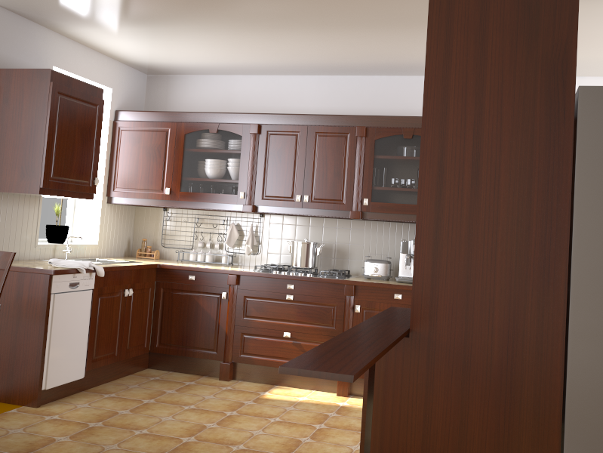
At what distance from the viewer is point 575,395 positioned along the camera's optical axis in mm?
2394

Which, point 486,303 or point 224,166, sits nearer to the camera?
point 486,303

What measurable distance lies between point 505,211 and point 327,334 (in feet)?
8.45

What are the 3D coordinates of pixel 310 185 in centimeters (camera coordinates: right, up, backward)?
(7, 31, -504)

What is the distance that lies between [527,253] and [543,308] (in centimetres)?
21

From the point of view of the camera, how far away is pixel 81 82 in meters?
4.44

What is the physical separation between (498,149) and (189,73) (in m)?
3.90

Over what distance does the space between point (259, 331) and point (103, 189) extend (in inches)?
69.2

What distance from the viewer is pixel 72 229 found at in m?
5.57

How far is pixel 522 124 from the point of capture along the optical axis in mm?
2464

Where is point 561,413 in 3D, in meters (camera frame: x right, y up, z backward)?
(0.94, -0.67, -2.40)

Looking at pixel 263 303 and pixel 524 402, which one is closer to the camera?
pixel 524 402

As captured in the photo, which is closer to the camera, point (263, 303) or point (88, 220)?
point (263, 303)

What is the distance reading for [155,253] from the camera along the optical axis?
226 inches

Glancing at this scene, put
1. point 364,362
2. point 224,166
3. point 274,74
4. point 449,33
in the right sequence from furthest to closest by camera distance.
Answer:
point 274,74 → point 224,166 → point 449,33 → point 364,362

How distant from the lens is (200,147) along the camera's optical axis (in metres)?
5.33

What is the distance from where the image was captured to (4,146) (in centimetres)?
423

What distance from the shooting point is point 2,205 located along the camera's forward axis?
4472mm

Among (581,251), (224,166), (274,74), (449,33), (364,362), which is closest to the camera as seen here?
(364,362)

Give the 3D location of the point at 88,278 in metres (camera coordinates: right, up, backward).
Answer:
(-1.38, -0.33, -4.44)

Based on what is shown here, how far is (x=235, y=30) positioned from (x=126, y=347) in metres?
2.39

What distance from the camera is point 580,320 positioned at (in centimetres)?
239

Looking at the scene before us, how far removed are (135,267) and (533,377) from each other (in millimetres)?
3223
